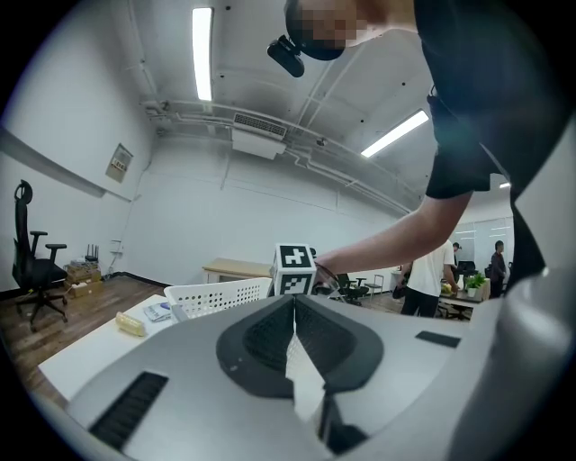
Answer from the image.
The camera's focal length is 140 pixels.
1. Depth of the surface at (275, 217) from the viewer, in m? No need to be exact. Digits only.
2.7
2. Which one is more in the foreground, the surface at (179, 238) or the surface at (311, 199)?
surface at (179, 238)
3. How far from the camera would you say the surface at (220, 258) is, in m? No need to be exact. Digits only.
2.2
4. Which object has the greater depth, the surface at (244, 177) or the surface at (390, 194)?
surface at (390, 194)
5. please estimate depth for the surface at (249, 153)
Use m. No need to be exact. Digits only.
2.6
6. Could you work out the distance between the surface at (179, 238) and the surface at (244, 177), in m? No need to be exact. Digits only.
1.7
